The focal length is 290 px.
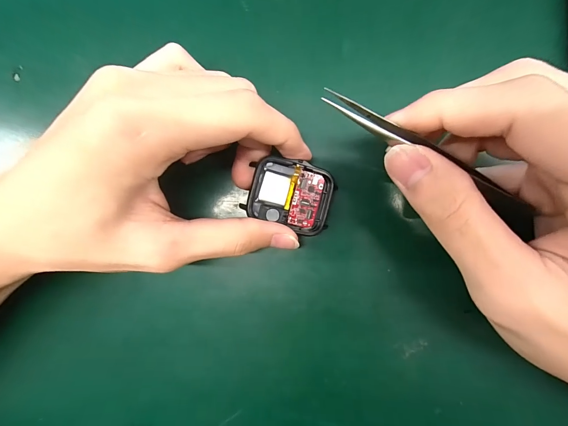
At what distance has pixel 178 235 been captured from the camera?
13.2 centimetres

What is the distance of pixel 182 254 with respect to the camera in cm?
13.2

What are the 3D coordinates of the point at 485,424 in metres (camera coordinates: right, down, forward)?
(0.105, 0.110, 0.152)

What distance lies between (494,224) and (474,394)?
107 millimetres

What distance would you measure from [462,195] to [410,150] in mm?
25

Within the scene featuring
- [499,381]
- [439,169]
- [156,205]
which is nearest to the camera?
[439,169]

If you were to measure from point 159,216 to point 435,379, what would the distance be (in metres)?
0.17

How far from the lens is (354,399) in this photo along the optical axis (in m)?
0.16

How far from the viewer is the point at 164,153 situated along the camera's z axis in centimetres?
10.8

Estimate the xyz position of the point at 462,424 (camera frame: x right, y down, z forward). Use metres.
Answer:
(0.094, 0.112, 0.155)

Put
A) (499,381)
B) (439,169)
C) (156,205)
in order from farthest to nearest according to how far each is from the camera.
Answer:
(499,381) > (156,205) > (439,169)

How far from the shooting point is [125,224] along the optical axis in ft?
0.41

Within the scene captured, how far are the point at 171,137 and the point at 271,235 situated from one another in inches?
2.63

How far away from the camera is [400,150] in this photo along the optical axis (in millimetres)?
115

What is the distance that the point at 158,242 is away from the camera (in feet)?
0.42

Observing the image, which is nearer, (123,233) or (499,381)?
(123,233)

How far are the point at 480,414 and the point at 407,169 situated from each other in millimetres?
138

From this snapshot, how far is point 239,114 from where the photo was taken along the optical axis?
0.12 meters

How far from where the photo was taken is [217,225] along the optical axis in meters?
0.14

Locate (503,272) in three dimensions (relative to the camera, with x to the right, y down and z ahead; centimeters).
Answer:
(7.4, 2.0, 9.8)

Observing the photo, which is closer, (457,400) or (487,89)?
(487,89)

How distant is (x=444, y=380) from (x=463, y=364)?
13 mm
